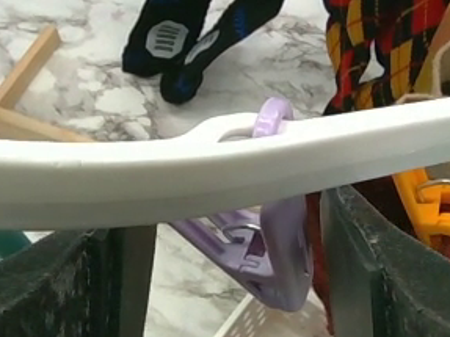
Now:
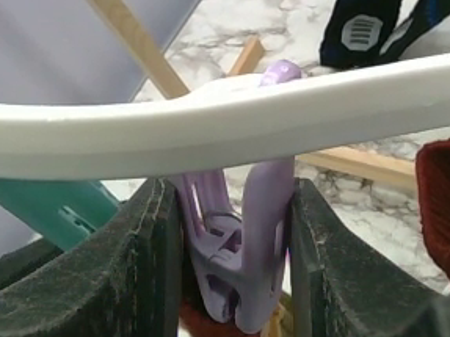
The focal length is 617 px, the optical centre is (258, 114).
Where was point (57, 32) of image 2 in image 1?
out of view
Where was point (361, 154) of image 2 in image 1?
hidden
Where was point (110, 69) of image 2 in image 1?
out of view
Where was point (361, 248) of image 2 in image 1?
on the gripper
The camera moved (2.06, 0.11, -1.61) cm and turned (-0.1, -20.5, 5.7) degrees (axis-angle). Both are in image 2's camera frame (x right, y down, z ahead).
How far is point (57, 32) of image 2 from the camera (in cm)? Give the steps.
Match in image 1: out of view, so can't triangulate
Depth ≈ 77.2 cm
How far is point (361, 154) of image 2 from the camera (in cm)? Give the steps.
Match in image 1: hidden, so can't triangulate
Depth ≈ 59.8 cm
